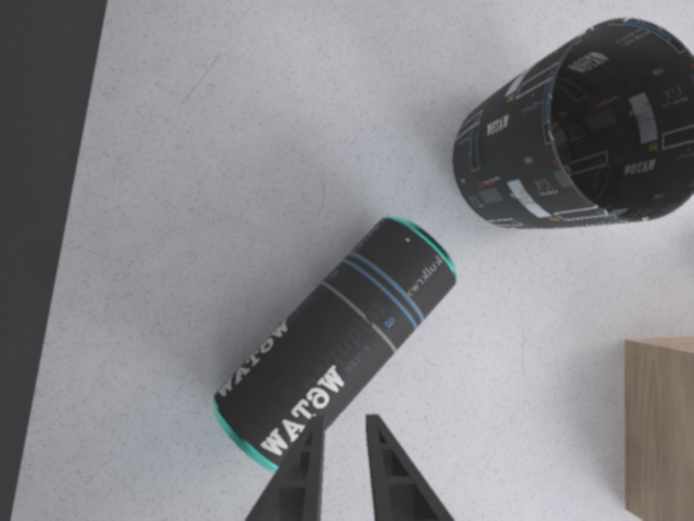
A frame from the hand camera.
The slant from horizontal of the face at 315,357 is 20 deg.
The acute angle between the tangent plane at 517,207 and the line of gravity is 2 deg.
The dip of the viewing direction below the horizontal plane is 76 deg.
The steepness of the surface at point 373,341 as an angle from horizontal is 15 deg.
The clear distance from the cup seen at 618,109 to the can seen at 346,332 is 45 millimeters.
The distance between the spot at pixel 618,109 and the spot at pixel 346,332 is 197 millimeters.
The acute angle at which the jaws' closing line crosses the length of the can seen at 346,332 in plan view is 44 deg.
